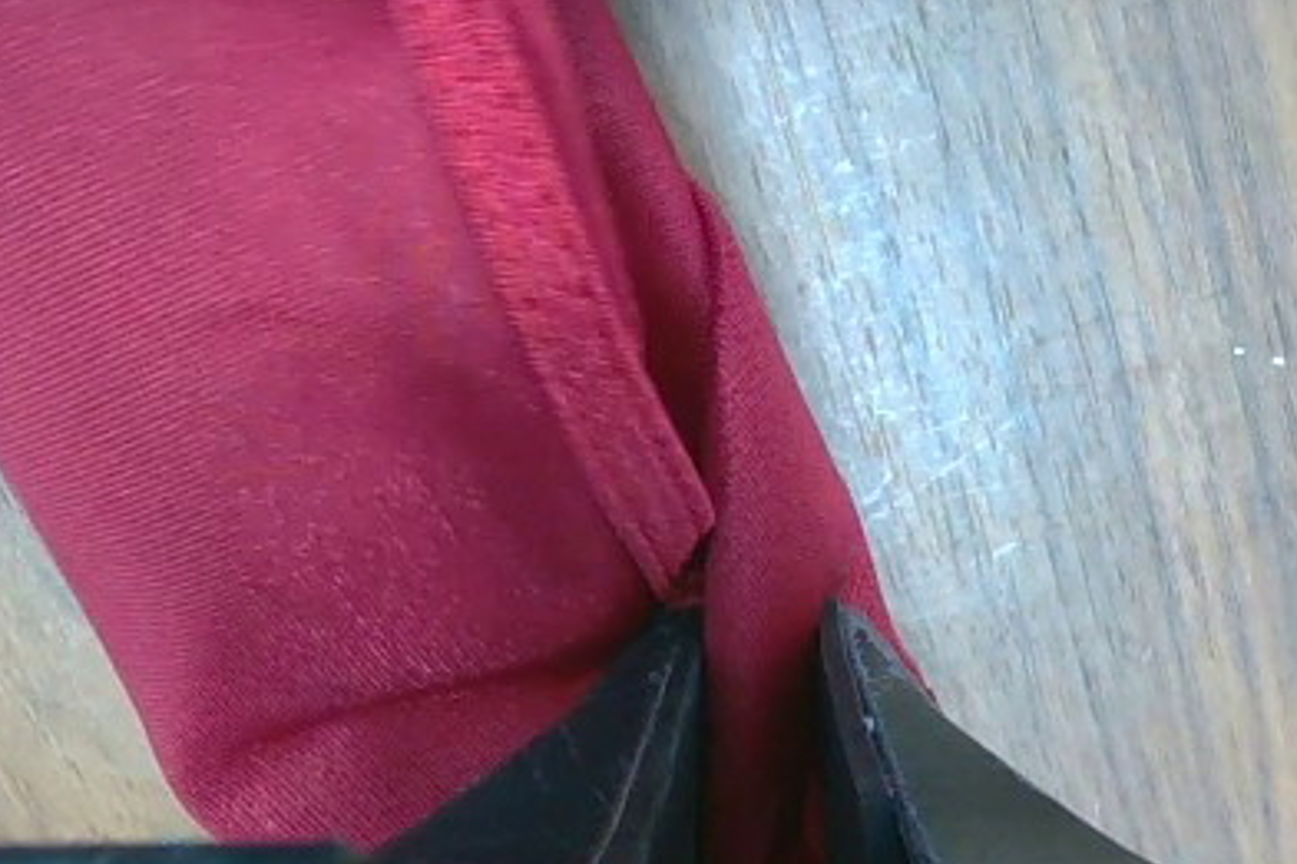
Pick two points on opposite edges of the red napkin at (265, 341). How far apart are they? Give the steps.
Physical span ≈ 7.5 cm
Edge pixels: (21, 493), (651, 103)
Apparent span = √((651 − 21)² + (493 − 103)²) = 741 px
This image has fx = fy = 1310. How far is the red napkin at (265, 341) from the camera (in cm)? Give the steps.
Depth = focal length × physical span ÷ apparent span = 1310 × 7.5 ÷ 741 = 13.3 cm
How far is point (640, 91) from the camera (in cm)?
13.3
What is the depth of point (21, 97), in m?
0.118
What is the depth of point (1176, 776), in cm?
17.1
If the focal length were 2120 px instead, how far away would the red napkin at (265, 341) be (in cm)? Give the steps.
Depth = focal length × physical span ÷ apparent span = 2120 × 7.5 ÷ 741 = 21.5 cm
